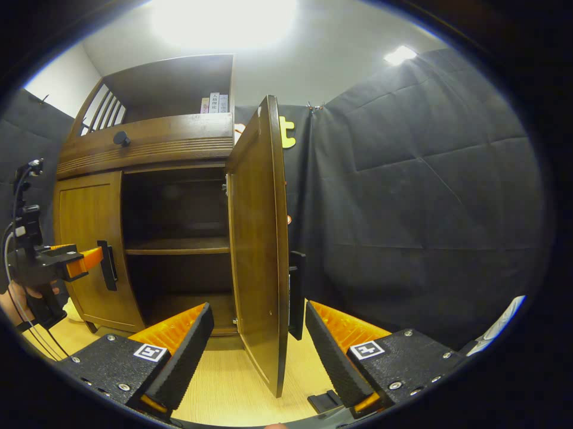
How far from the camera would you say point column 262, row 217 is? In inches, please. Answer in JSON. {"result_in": 7.5}
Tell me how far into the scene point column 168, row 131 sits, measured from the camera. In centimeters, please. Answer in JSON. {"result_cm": 36.4}
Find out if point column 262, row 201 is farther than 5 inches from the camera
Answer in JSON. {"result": true}
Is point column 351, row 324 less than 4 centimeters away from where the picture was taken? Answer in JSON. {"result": false}
